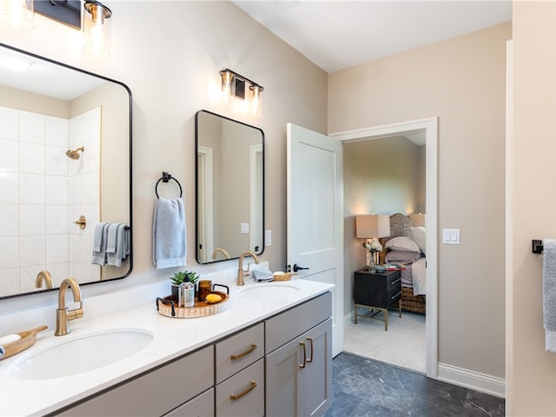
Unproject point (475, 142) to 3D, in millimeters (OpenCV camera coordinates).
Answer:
(1510, -506, 2441)

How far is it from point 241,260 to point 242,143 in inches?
31.1

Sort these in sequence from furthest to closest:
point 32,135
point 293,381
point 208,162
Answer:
point 208,162
point 293,381
point 32,135

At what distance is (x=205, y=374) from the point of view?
3.88ft

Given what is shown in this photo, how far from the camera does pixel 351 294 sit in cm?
386

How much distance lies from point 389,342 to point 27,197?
3.17 meters

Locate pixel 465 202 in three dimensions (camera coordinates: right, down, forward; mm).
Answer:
(1456, -50, 2477)

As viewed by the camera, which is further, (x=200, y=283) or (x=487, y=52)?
(x=487, y=52)

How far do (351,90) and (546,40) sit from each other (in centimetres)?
192

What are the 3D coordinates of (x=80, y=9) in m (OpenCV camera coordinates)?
(-0.83, -0.84, 1.38)

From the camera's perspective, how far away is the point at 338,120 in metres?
3.12

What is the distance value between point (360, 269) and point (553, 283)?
2.92 m

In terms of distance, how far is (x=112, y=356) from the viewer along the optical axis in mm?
1261

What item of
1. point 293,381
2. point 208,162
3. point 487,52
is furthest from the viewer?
point 487,52

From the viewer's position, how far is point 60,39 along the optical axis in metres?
1.35

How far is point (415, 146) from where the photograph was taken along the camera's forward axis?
21.1 ft

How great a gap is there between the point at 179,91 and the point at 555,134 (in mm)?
1755

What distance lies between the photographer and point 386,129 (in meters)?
2.83

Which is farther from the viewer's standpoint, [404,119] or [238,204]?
[404,119]

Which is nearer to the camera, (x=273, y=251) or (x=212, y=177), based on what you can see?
(x=212, y=177)

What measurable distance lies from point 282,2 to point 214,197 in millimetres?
1335

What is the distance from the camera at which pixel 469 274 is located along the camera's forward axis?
246cm

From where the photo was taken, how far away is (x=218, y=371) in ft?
4.05
